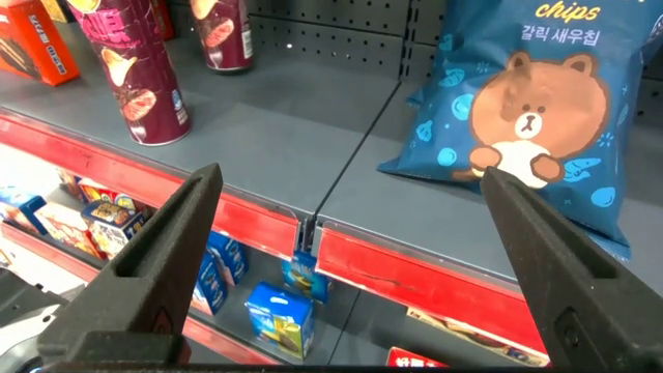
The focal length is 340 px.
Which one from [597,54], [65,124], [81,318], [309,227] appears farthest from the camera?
[65,124]

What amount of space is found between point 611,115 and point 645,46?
44mm

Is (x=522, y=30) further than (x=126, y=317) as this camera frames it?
Yes

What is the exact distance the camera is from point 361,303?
658 millimetres

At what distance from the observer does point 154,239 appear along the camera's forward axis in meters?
0.09

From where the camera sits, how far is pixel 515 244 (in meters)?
0.10

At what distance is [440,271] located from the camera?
25.7 centimetres

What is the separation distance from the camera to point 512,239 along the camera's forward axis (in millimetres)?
101

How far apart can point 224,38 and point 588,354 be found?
0.47 meters

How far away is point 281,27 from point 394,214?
364mm

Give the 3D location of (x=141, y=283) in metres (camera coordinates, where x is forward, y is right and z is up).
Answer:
(0.071, -0.040, -0.020)

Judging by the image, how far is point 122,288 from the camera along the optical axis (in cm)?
7.0

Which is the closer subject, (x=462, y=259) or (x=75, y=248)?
(x=462, y=259)

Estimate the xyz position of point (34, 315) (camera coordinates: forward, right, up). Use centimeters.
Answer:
(36.8, -32.6, -14.1)

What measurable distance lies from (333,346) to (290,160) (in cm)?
41.0

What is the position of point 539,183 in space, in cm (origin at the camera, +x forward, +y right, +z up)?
(25.1, 15.6, 0.3)

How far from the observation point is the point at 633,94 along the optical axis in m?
0.23

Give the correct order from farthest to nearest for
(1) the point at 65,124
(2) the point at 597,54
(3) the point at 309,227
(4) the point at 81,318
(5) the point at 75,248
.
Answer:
(5) the point at 75,248
(1) the point at 65,124
(3) the point at 309,227
(2) the point at 597,54
(4) the point at 81,318

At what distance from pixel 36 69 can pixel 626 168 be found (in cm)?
71.6

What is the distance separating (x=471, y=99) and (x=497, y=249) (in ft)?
0.40

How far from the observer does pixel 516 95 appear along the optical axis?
0.805 feet

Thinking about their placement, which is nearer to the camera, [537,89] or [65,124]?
[537,89]

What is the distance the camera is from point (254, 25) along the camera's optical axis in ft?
1.71
